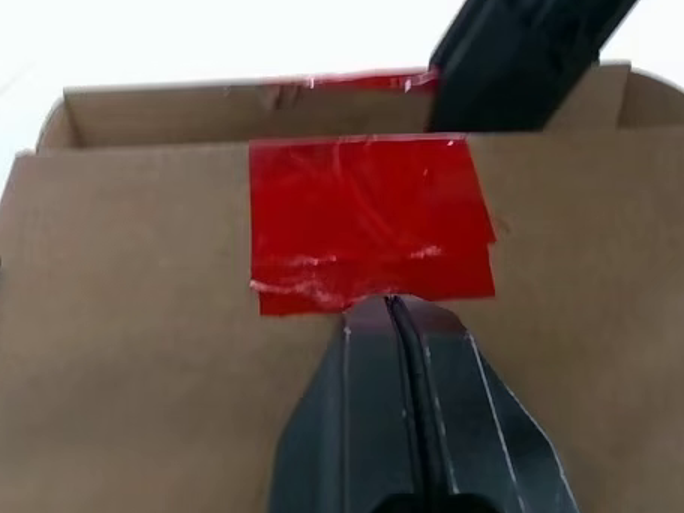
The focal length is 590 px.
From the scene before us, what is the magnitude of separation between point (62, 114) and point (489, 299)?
12.4cm

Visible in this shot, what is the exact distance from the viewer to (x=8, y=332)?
0.101 metres

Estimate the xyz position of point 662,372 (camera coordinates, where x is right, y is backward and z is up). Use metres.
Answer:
(0.053, -0.095, -0.019)

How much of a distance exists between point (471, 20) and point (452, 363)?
99 mm

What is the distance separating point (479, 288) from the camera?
105mm

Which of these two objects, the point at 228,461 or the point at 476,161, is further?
the point at 476,161

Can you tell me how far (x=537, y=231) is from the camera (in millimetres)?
111

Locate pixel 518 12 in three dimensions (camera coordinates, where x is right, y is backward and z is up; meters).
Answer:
(0.039, -0.133, 0.054)

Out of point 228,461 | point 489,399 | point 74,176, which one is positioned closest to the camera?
point 489,399

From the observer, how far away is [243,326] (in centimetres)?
10.1

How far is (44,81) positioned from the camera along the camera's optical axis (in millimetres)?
284

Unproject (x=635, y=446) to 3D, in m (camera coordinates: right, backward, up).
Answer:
(0.045, -0.088, -0.029)

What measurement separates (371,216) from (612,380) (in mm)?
52

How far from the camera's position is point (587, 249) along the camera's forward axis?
108 mm

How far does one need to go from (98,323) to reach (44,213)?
29 mm

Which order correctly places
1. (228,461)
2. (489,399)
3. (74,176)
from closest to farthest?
(489,399) < (228,461) < (74,176)

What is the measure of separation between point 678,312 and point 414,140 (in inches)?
2.35

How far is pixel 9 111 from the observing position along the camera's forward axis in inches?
10.54

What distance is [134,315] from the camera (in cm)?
10.2

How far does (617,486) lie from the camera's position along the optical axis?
0.279ft

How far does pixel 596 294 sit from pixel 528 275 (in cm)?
1.2

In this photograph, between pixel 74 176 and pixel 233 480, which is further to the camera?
pixel 74 176
